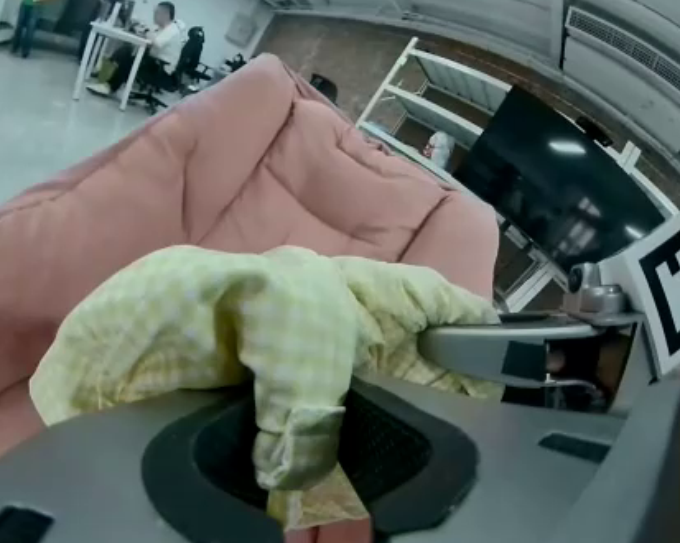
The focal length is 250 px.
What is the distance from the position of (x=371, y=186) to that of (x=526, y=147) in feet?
4.57

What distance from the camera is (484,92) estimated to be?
1.75m

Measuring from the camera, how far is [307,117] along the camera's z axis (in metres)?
0.43

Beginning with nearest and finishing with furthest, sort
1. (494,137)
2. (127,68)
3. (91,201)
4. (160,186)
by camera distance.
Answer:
(91,201)
(160,186)
(494,137)
(127,68)

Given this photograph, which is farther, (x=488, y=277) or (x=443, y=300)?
(x=488, y=277)

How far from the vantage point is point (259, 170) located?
16.87 inches

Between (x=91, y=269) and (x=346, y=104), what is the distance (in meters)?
3.61

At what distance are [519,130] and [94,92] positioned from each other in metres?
3.81

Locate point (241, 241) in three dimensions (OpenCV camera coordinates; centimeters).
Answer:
(-17.6, -5.3, 41.9)

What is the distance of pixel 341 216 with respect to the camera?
0.47 meters

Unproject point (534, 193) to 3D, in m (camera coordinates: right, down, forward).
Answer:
(1.155, -0.428, 1.256)

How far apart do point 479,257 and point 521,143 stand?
1.30m

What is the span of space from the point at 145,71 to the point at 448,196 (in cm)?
314.8

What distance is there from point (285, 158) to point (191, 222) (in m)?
0.21

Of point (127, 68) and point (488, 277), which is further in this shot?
point (127, 68)

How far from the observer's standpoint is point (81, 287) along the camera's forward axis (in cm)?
18.4

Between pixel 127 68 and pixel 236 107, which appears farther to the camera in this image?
pixel 127 68

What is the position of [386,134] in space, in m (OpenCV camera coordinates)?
(0.443, -1.228, 2.052)

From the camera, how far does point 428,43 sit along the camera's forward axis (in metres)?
2.26

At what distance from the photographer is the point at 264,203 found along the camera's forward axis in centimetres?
43.4

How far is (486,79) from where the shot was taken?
5.018 ft

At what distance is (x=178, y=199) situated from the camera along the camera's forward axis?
12.46 inches

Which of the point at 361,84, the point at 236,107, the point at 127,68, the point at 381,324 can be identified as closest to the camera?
the point at 381,324
